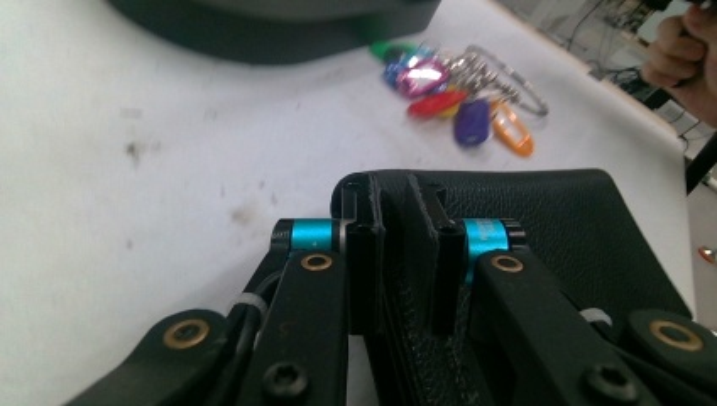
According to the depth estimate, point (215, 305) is 12.1 cm from the camera.
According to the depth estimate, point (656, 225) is 27.0 cm from the camera.
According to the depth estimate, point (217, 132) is 16.8 cm from the camera.
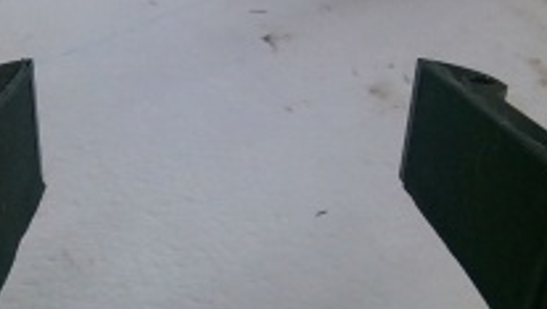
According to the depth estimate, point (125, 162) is 19.1 cm from the camera.
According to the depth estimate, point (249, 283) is 16.9 cm from the camera.
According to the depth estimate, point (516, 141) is 8.5 cm from the camera.
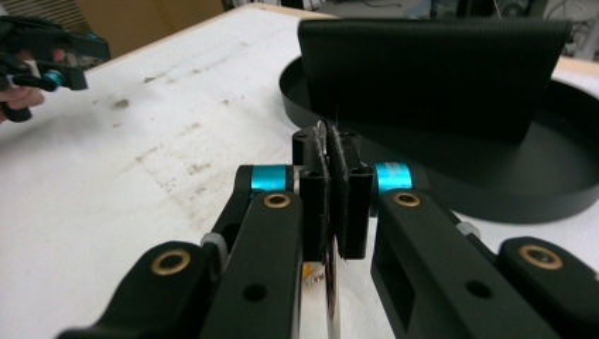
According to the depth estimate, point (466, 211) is 20.5 cm from the camera.
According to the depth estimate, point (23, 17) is 33.8 cm from the camera.
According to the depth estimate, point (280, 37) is 50.0 cm from the camera.
